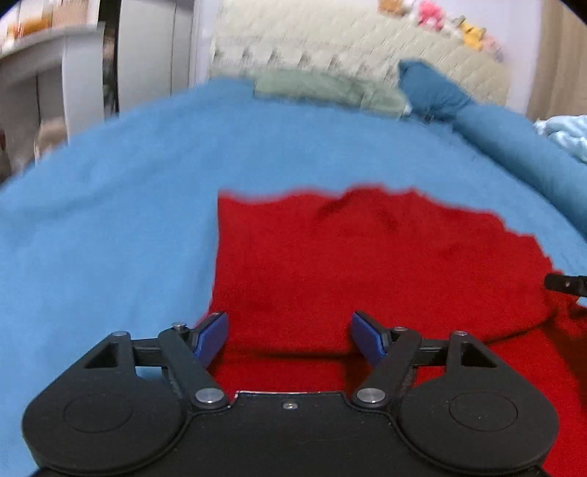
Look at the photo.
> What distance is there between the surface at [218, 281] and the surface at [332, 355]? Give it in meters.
0.089 metres
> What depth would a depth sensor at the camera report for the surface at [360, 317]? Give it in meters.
0.135 metres
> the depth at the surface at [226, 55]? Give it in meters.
1.149 metres
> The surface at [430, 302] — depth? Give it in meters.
0.187 metres
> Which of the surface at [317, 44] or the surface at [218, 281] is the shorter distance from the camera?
the surface at [218, 281]
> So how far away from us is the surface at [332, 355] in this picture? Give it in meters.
0.150 metres
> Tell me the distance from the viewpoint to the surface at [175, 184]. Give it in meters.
0.293 metres
